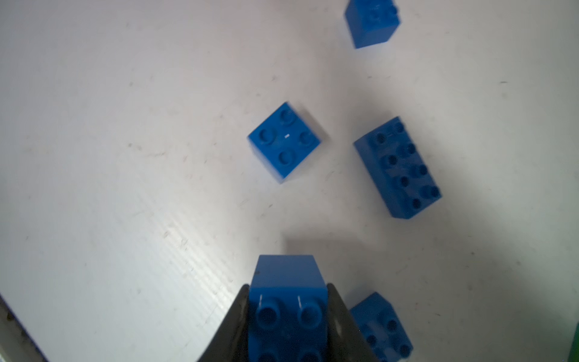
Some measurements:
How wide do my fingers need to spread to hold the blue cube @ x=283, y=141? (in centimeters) 3.2
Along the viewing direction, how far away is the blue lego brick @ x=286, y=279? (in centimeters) 8.7
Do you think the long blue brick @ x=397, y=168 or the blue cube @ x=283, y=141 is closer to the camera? blue cube
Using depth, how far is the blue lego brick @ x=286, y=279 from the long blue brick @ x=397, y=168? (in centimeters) 10.8
